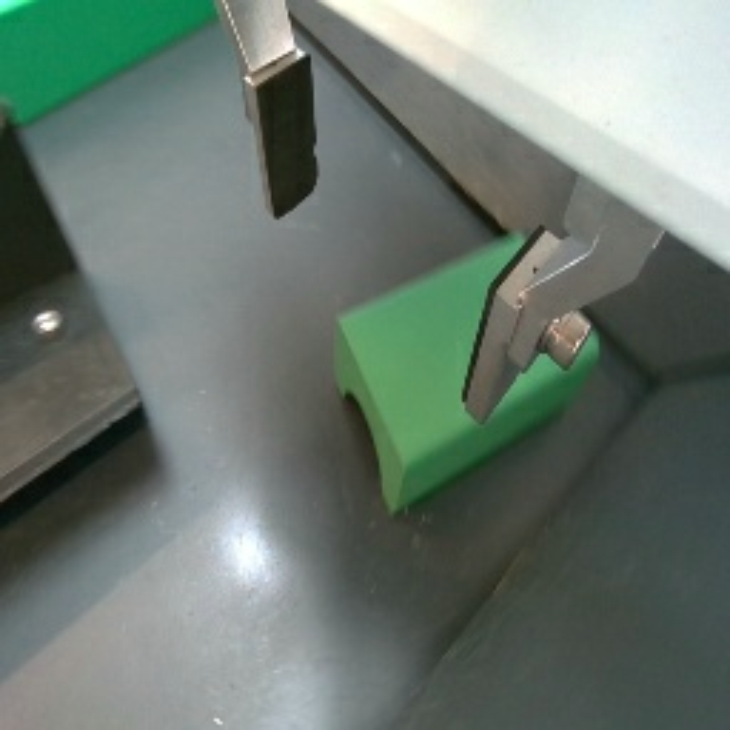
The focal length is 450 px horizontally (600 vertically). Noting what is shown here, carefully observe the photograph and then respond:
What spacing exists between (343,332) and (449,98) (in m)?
0.165

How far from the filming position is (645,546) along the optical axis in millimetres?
152

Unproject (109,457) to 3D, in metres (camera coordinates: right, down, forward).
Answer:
(-0.108, 0.030, 0.193)

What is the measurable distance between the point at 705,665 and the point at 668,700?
0.042 ft

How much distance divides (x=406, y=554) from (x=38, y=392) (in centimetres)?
17.1

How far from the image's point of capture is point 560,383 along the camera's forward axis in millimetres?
189

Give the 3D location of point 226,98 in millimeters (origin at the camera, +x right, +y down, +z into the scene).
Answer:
(-93, -144, 318)

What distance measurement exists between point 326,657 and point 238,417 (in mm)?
87

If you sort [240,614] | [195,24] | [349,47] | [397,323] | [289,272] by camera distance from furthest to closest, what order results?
[195,24] > [349,47] > [289,272] > [397,323] > [240,614]

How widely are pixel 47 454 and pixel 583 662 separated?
207 millimetres

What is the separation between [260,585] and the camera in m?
0.173

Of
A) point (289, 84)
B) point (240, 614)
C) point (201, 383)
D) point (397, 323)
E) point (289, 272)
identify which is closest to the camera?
point (289, 84)

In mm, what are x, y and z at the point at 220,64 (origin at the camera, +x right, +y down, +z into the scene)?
(-103, -173, 337)

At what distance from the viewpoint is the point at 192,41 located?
0.349 meters

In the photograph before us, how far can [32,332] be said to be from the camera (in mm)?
211

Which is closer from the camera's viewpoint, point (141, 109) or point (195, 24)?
point (141, 109)

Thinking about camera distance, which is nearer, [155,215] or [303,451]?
[303,451]

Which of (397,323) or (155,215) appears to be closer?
(397,323)

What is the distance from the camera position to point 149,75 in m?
0.325

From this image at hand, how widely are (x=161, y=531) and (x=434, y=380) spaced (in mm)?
120

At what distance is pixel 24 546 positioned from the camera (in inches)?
6.88

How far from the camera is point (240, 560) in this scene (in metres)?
0.177

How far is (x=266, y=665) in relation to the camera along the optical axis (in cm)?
16.1
